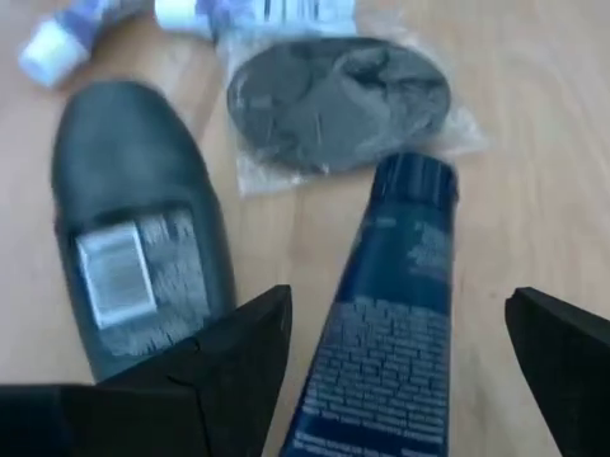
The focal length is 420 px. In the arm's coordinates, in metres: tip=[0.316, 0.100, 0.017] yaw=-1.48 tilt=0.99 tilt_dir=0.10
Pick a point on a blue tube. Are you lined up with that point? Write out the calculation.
Blue tube: at (386, 316)
Where the gripper would land if it went straight down: (398, 306)
Gap right in the picture ≈ -0.003 m
Gap up in the picture ≈ -0.003 m
Picture right, in the arm's axes = (cos(yaw), sin(yaw)) = (cos(-1.48), sin(-1.48)) = (0.091, -0.996)
Picture up, in the arm's axes = (-sin(yaw), cos(yaw)) = (0.996, 0.091)
Move = gap right × picture right + gap up × picture up = -0.003 × (0.091, -0.996) + (-0.003) × (0.996, 0.091) = (-0.003, 0.003) m
Target = tip + move = (0.316, 0.100) + (-0.003, 0.003) = (0.313, 0.103) m
Distance to move = √((-0.003)² + 0.003²) = 0.004 m
Lined up (within 0.02 m)? 0.004 < 0.02, so yes
